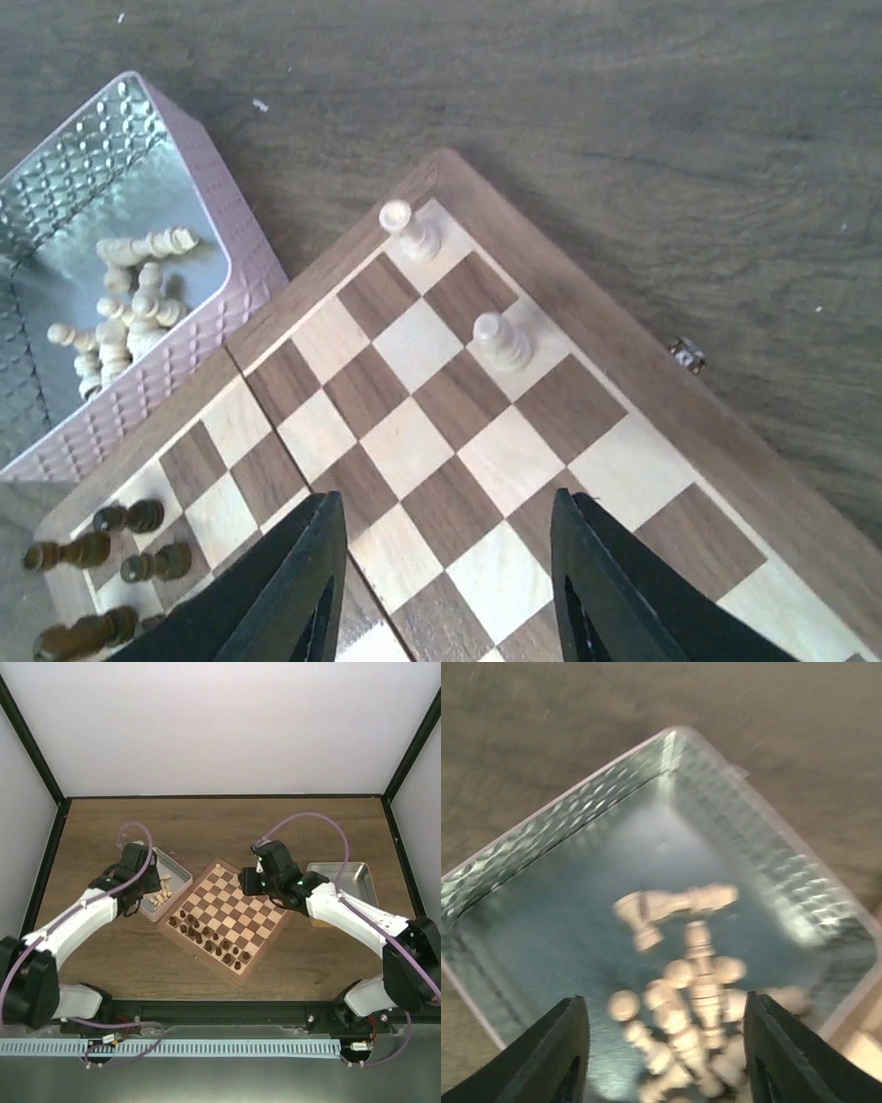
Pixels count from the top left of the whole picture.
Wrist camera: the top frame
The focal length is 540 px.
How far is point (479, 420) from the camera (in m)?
0.211
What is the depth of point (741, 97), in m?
0.236
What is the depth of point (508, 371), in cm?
21.2
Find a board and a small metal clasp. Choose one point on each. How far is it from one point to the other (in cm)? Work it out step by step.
Board: pixel (455, 457), depth ≈ 21.0 cm
Small metal clasp: pixel (688, 355), depth ≈ 20.2 cm
Gap across the image ≈ 9.6 cm
Depth gap = 21.0 - 20.2 = 0.8 cm
Total distance = √(gap across the image² + depth gap²) = √(9.6² + 0.8²) = 9.6 cm
